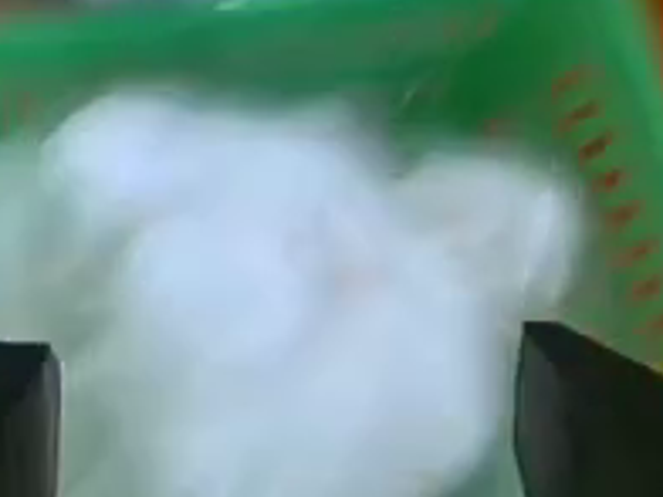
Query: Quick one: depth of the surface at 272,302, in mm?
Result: 175 millimetres.
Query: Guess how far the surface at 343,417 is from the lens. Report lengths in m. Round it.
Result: 0.17 metres.
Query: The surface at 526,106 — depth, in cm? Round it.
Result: 22 centimetres.
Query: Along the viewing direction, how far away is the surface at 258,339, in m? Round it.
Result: 0.17 metres.
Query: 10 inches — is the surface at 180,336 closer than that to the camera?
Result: Yes.
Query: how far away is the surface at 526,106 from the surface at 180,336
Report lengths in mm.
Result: 90 millimetres.
